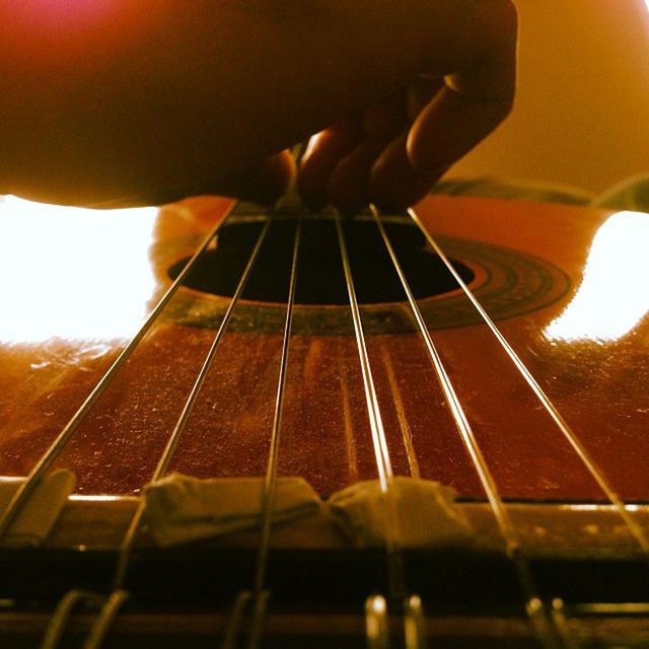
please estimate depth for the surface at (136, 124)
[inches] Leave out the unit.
9.8
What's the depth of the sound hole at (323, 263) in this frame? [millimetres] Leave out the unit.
343
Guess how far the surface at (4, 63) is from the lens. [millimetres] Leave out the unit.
236
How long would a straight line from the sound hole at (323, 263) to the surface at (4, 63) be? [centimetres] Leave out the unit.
12.8
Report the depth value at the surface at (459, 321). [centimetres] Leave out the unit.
29.6
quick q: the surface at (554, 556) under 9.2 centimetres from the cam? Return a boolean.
false
